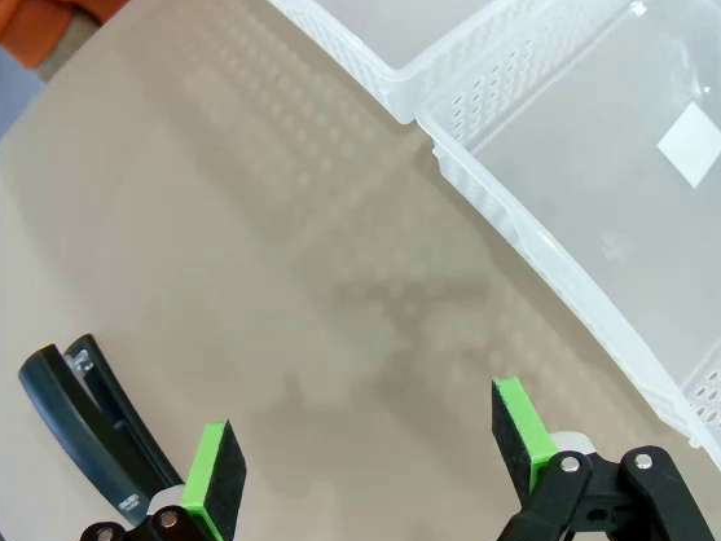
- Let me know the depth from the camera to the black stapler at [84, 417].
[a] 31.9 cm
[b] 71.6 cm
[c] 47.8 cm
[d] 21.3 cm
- [d] 21.3 cm
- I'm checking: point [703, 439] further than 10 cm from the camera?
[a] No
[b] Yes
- [b] Yes
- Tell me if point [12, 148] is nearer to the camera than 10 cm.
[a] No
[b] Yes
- [a] No
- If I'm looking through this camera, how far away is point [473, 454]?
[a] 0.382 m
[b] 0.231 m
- [b] 0.231 m
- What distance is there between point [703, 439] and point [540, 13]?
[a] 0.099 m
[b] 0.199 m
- [b] 0.199 m
